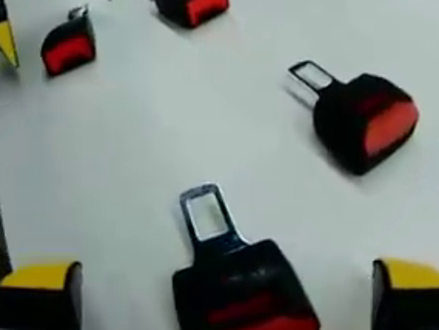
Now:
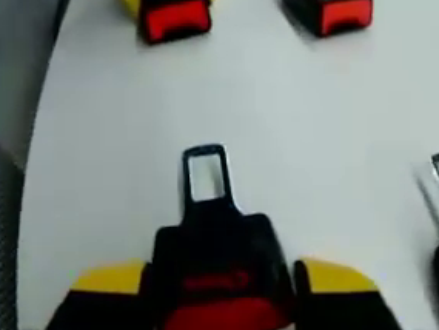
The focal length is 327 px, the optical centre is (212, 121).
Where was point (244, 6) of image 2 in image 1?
[131, 26]
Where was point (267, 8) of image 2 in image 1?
[148, 22]
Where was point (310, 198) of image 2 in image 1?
[207, 125]
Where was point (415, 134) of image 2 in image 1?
[278, 65]
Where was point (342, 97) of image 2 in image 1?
[216, 60]
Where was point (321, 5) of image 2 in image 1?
[185, 3]
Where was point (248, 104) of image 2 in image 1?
[148, 85]
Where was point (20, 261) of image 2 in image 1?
[10, 247]
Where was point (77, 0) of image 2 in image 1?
out of view
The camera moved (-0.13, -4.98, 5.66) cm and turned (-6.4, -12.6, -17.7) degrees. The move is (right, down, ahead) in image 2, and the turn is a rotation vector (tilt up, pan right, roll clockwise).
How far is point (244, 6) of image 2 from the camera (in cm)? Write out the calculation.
In image 1: (131, 26)
Lens distortion: too large to triangulate
Estimated depth: about 25.9 cm
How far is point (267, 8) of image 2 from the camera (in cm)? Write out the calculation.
In image 1: (148, 22)
Lens distortion: too large to triangulate
Estimated depth: about 25.4 cm
